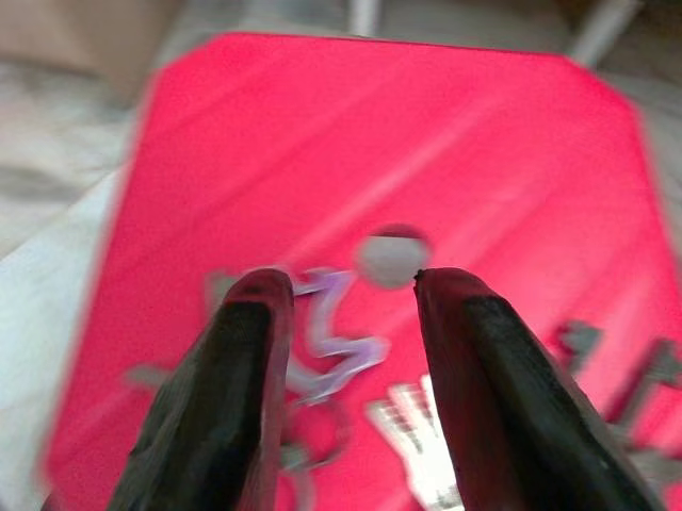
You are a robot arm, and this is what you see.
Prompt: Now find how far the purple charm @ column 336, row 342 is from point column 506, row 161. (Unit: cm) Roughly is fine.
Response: around 12 centimeters

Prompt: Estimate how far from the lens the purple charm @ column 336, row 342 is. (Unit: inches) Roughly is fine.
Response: around 7 inches

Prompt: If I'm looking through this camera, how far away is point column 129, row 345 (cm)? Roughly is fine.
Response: around 17 centimeters

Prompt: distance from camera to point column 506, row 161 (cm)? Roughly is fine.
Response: around 20 centimeters

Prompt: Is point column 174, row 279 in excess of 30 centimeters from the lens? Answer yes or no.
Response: no

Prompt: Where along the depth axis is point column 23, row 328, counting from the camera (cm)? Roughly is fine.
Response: around 60 centimeters

